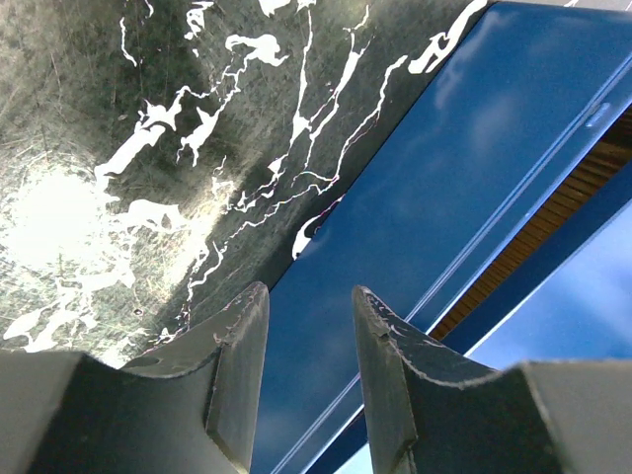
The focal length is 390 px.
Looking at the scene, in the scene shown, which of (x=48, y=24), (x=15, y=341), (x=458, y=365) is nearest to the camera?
(x=458, y=365)

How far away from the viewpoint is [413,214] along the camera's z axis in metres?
0.167

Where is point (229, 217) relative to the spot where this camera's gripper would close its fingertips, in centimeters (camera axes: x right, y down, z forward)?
(-3.8, -3.0, 2.5)

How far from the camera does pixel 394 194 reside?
17.8 centimetres

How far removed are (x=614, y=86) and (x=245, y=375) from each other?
0.153m

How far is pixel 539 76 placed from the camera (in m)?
0.150

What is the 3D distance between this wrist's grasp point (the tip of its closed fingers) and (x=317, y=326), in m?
0.037

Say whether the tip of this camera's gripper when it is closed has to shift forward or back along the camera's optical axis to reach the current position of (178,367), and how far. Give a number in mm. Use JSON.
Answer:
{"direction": "back", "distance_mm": 80}

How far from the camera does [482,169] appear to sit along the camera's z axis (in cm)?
15.2

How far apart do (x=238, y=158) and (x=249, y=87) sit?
29mm

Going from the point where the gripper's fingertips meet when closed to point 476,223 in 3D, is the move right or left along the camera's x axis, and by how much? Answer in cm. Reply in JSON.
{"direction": "right", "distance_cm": 6.2}

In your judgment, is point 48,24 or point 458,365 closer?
point 458,365

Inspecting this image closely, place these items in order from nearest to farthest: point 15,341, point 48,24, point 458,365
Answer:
point 458,365 → point 48,24 → point 15,341

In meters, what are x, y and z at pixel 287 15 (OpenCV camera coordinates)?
(-0.011, -0.083, 0.140)

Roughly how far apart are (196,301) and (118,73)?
10.7cm

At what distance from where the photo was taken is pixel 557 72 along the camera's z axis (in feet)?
0.479

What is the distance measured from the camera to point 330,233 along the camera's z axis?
0.197m

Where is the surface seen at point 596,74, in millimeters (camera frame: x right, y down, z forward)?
(100, -59, 136)

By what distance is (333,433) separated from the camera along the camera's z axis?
158 millimetres

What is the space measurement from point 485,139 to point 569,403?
0.473 feet

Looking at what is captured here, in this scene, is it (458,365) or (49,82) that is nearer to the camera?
(458,365)

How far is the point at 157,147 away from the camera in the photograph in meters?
0.143

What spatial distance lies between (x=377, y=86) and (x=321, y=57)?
0.033 m

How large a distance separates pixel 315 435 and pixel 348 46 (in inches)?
6.42

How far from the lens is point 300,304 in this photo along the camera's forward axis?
192 mm

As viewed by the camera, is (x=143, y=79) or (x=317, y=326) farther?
(x=317, y=326)

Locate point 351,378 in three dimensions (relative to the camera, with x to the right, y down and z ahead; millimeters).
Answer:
(14, 57, 158)
